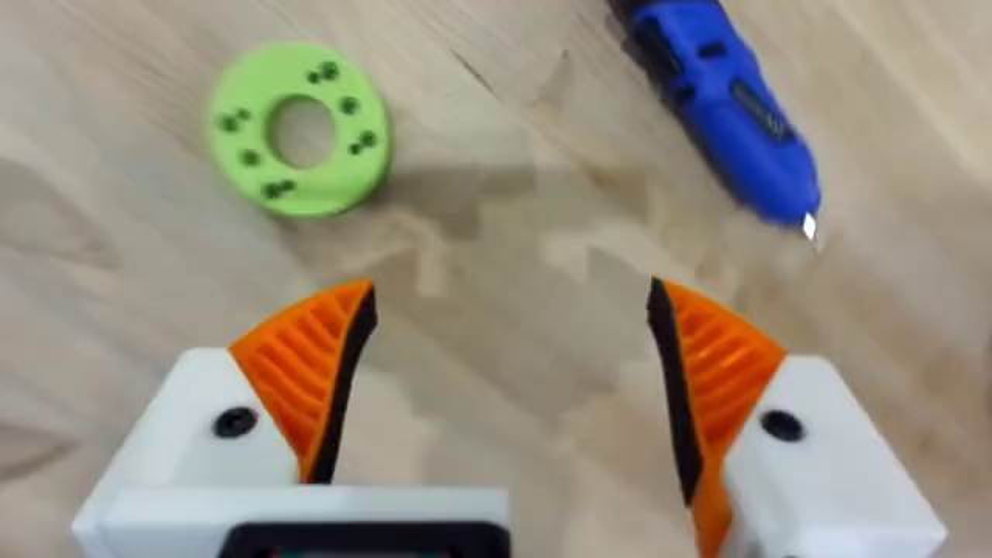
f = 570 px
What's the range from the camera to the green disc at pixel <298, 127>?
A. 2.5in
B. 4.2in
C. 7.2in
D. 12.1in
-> D
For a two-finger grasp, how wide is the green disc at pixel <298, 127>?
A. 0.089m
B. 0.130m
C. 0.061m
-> A
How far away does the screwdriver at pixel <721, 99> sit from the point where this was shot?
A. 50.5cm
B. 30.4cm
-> B
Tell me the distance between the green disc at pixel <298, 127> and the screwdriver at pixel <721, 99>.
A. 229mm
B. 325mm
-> A
